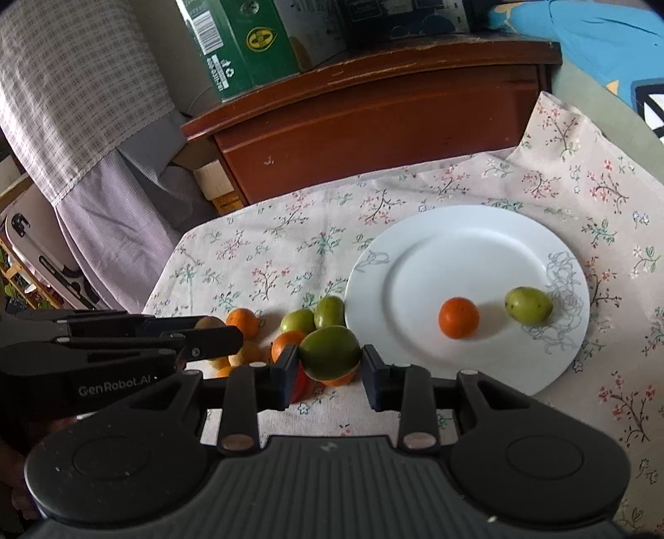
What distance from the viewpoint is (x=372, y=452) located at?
53 millimetres

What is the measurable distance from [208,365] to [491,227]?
0.984ft

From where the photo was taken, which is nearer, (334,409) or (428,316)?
(334,409)

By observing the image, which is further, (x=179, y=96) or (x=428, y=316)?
(x=179, y=96)

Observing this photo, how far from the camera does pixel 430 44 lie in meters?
0.254

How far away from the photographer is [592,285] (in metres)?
0.192

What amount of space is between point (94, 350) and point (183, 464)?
9.2 centimetres

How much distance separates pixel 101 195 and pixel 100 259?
0.151 metres

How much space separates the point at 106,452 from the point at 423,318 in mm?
222

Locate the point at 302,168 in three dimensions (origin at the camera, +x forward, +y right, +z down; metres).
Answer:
(0.393, -0.033, -0.147)

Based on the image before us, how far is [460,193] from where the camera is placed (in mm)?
324

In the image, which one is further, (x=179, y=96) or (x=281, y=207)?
(x=179, y=96)

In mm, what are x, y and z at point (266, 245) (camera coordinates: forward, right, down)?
(379, -76, -41)

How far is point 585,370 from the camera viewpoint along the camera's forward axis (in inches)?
6.01

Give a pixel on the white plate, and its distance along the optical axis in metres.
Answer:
[415,265], 0.270 metres

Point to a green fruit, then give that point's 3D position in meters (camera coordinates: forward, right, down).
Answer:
[528,304], at (0.180, 0.138, 0.018)

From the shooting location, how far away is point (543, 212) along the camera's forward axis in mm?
253

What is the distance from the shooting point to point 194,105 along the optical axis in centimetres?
69.7

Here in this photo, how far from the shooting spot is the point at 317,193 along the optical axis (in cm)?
40.6
